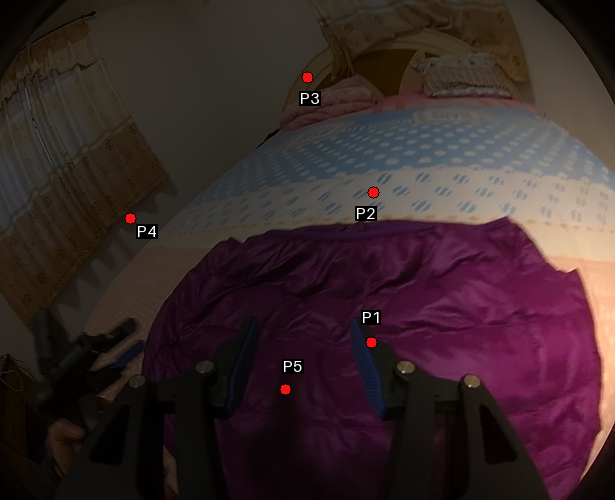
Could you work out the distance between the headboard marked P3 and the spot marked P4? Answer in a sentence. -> Measured in 3D, the distance from the headboard marked P3 to the spot marked P4 is 1491 millimetres.
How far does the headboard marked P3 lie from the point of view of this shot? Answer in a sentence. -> The headboard marked P3 appears at a camera distance of 1257 millimetres.
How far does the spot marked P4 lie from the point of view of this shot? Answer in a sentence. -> From the lens, the spot marked P4 is about 1191 millimetres away.
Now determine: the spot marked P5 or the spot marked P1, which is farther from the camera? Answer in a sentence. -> Of the spot marked P5 and the spot marked P1, the more distant from the viewpoint is the spot marked P5.
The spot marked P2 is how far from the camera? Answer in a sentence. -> The spot marked P2 is at a depth of 365 millimetres.
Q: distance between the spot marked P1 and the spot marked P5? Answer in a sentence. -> A string stretched from the spot marked P1 to the spot marked P5 would measure 113 millimetres.
